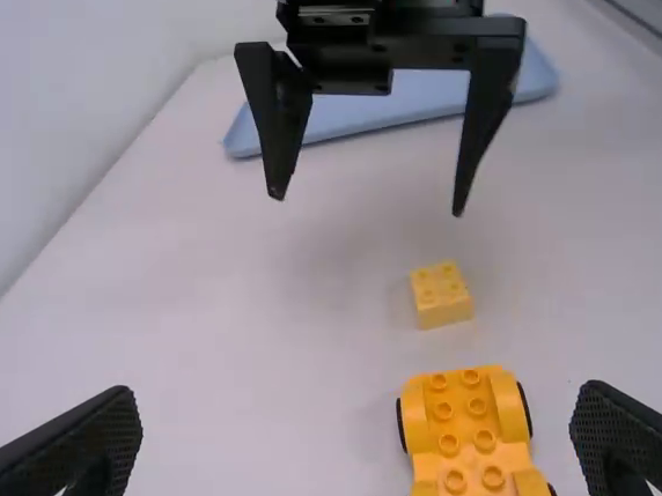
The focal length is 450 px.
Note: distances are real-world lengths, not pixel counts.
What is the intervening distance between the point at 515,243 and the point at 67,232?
0.470 m

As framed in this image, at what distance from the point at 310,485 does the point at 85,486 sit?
169 millimetres

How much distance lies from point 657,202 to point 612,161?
60 mm

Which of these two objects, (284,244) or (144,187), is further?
(144,187)

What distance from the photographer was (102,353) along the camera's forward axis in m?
0.350

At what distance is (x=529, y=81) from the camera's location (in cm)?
46.5

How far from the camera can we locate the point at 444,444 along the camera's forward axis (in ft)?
0.672

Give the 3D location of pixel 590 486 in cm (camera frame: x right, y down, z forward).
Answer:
(5.1, 4.7, 8.6)

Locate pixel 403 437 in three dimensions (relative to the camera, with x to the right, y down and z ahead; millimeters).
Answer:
(35, 92, 216)

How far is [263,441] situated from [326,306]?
3.88 inches

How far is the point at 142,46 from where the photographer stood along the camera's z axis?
2.520ft

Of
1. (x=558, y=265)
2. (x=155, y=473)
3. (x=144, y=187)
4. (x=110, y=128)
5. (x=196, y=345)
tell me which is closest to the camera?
(x=155, y=473)

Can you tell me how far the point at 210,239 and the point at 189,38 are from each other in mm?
645

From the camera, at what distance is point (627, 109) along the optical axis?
0.398 metres

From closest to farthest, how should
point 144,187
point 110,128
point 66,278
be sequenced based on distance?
point 66,278 → point 144,187 → point 110,128

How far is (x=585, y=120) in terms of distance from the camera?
1.320 ft

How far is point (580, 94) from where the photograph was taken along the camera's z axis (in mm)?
438

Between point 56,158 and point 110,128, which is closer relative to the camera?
point 56,158

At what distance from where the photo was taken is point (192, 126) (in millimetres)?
655

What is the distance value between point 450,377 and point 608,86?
379 millimetres

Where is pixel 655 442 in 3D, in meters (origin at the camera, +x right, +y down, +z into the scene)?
(0.050, 0.030, 0.067)

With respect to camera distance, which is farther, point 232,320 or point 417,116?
point 417,116

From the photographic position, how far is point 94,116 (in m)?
0.637
